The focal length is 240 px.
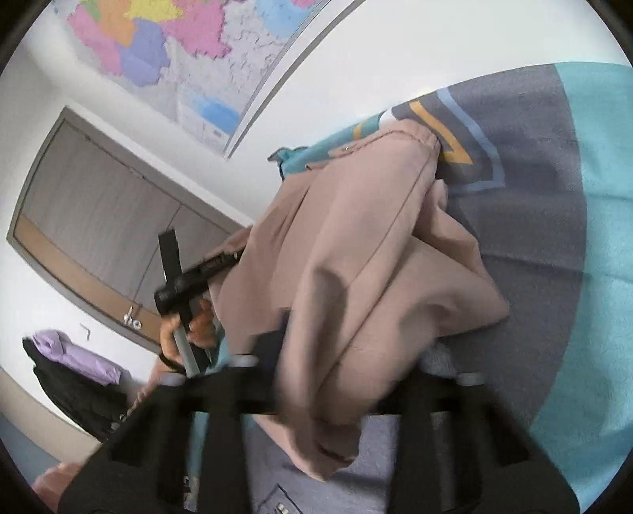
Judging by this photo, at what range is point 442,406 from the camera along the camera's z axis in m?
0.06

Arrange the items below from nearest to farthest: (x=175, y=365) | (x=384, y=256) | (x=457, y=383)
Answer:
(x=457, y=383) < (x=384, y=256) < (x=175, y=365)

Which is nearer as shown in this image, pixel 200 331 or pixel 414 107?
pixel 414 107

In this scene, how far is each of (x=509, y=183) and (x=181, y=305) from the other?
363 millimetres

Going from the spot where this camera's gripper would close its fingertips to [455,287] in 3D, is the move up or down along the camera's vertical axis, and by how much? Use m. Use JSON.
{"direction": "up", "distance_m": 0.024}

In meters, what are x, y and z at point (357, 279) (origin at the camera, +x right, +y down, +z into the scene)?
(0.013, 0.009, 0.088)

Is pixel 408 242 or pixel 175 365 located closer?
pixel 408 242

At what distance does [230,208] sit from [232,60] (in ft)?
3.30

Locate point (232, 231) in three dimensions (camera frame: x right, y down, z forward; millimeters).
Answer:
(-451, -119, 1174)

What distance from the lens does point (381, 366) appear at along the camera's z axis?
7.3 cm

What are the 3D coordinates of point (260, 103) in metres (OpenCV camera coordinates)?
(-0.079, -0.198, 0.268)

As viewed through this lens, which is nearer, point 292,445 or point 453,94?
point 292,445

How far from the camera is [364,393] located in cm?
7.2

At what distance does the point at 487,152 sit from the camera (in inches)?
5.27

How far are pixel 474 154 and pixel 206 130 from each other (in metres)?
0.48

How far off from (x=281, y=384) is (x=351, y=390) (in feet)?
0.08

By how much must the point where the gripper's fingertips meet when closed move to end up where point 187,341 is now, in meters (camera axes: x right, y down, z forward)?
(-0.180, 0.081, 0.148)

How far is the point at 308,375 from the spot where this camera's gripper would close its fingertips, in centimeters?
5.5

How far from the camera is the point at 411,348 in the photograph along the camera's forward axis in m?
0.07

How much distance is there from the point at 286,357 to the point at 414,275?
0.06 meters

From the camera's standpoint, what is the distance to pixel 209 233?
114.0 centimetres

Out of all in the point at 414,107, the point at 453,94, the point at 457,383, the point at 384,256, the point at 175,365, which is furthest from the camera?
the point at 175,365

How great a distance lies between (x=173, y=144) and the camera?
610 millimetres

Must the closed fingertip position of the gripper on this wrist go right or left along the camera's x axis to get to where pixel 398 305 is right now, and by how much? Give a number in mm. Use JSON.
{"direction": "right", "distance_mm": 26}

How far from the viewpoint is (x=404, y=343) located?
0.07 meters

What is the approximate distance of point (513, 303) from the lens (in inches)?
3.15

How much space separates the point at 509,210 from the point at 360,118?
0.17 meters
